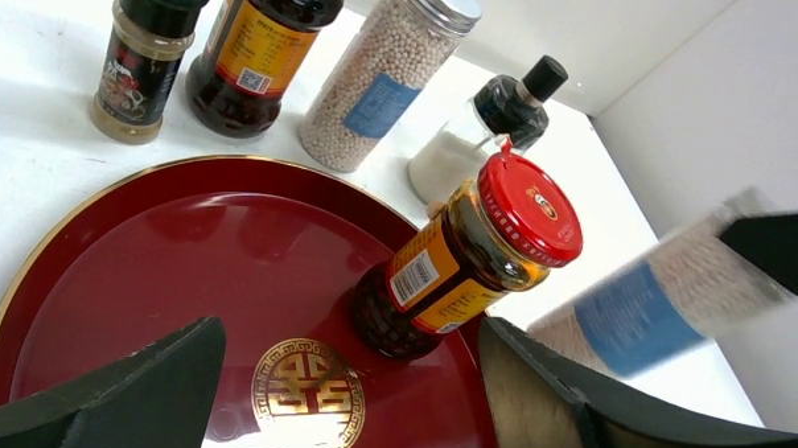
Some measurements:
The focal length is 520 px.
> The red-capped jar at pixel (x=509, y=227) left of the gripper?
no
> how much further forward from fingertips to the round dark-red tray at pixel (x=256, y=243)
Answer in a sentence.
The remaining forward travel before the fingers are even with the round dark-red tray is 13.4 cm.
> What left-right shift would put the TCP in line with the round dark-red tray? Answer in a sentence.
Relative to the jaws, the side-to-side position of the round dark-red tray is 6.3 cm to the left.
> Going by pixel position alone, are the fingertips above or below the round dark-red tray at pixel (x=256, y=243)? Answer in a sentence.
The fingertips appear below the round dark-red tray at pixel (x=256, y=243) in the shot.
